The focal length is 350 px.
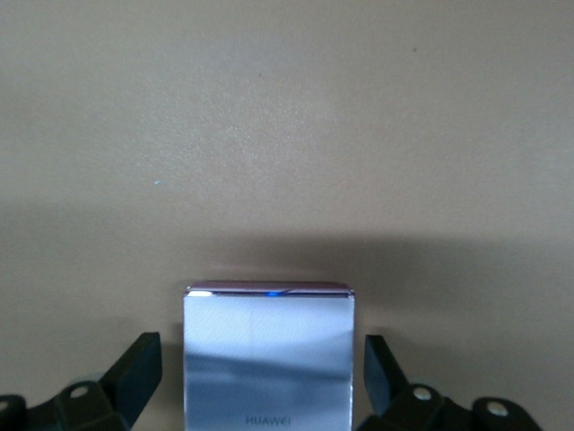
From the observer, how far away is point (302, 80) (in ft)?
0.51

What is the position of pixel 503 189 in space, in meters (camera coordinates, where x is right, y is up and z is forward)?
(0.097, 0.013, 0.156)

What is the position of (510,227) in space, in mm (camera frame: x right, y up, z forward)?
(101, -5, 157)

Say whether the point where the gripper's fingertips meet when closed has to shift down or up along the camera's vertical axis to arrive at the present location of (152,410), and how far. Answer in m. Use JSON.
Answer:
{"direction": "down", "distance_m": 0.035}

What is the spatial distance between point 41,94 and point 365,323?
185 mm

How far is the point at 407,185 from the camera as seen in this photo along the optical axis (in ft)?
0.52

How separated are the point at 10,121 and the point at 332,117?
15.1 cm

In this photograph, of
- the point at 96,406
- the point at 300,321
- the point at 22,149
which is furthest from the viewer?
the point at 22,149

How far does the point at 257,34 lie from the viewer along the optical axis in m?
0.16

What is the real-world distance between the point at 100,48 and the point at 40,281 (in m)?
0.11

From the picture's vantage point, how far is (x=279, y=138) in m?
0.16

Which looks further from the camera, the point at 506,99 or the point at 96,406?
the point at 506,99

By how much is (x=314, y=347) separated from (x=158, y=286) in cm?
7.8

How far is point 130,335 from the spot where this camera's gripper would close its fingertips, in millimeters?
66

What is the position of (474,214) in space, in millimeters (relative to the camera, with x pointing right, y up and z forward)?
(85, 1, 157)

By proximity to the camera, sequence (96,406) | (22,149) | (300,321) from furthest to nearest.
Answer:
(22,149), (300,321), (96,406)

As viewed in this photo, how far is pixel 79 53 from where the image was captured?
0.16m

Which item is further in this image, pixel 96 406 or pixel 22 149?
pixel 22 149

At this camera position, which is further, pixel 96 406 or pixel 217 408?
pixel 217 408

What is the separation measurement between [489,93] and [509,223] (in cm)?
5.9

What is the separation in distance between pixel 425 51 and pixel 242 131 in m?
0.09

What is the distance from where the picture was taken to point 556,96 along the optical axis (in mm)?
153

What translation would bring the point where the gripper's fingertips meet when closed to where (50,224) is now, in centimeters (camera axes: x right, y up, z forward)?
(-10.3, 5.6, 0.0)

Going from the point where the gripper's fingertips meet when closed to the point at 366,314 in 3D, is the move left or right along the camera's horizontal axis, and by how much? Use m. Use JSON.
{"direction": "right", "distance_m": 0.047}

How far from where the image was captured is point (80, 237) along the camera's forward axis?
16.4 cm

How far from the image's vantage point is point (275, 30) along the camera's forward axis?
156mm

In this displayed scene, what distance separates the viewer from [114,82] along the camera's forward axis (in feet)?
0.52
